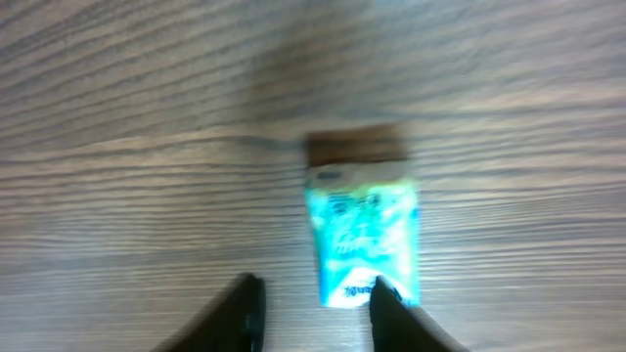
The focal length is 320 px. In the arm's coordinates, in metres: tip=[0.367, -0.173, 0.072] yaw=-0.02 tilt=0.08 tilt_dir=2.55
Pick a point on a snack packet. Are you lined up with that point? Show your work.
Snack packet: pixel (362, 195)
Spot straight below the gripper: (320, 205)
Error right in the image: about 0.018 m
Error up in the image: about 0.006 m
Image right, in the arm's axes = (cos(yaw), sin(yaw)) = (cos(-0.02), sin(-0.02)) = (1.000, -0.020)
Image up, in the arm's axes = (-sin(yaw), cos(yaw)) = (0.020, 1.000)
Move = error right * image right + error up * image up = 0.018 * (1.000, -0.020) + 0.006 * (0.020, 1.000) = (0.018, 0.006) m
New position = tip + move = (0.367, -0.173) + (0.018, 0.006) = (0.385, -0.167) m
Distance to move = sqrt(0.018^2 + 0.006^2) = 0.019 m
Lined up (within 0.02 m)? 0.019 < 0.02, so yes
